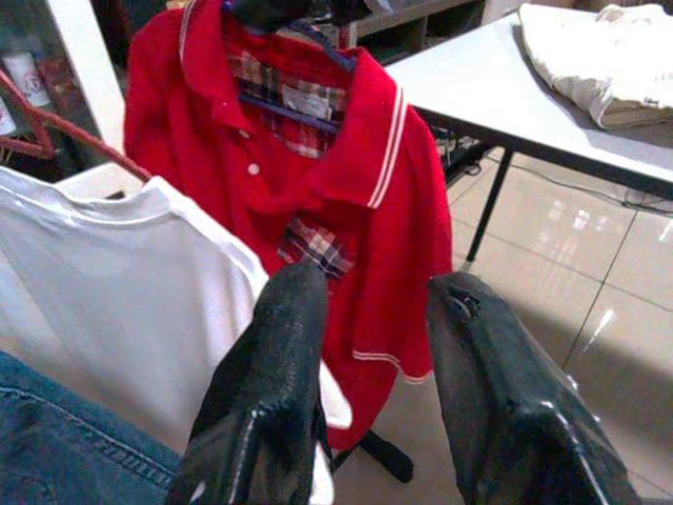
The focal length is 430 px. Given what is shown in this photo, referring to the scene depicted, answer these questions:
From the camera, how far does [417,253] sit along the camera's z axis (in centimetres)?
41.6

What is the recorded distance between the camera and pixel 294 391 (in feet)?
0.204

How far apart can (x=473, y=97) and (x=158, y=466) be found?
1.605 ft

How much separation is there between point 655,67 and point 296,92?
0.415m

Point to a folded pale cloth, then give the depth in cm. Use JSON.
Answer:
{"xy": [611, 53], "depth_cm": 55.4}

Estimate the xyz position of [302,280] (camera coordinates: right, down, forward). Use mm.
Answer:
(-8, 6, 86)

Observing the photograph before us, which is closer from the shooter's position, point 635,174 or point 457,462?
point 457,462

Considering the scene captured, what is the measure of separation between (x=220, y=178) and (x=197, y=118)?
0.063m

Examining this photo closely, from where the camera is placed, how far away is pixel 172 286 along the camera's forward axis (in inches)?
10.55

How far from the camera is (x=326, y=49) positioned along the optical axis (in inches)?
14.10

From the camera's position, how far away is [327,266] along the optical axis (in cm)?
47.0

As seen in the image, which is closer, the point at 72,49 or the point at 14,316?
the point at 14,316

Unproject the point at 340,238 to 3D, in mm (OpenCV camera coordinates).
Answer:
(-1, -15, 448)

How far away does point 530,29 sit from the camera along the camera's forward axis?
66.2 centimetres

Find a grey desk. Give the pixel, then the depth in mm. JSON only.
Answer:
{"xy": [494, 89], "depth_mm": 530}

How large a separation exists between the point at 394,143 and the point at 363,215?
0.272 ft

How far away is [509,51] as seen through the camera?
0.636 m

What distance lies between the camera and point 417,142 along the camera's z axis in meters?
0.363

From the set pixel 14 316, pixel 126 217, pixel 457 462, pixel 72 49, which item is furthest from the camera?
pixel 72 49
